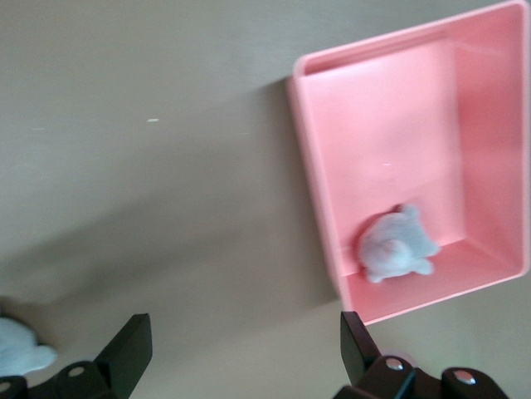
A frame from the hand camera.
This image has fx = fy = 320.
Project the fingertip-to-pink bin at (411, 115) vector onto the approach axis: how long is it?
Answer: 28.2cm.
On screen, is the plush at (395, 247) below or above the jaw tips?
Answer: Above.
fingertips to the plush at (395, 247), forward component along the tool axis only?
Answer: 23.5cm.
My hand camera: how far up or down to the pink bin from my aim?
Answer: Up: 14.2cm.
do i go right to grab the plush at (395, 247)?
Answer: Yes.
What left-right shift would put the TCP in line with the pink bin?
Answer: Right: 20.8cm.
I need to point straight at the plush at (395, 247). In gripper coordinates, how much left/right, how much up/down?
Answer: Right: 17.4cm and down: 2.6cm.
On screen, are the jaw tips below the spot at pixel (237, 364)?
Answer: No.
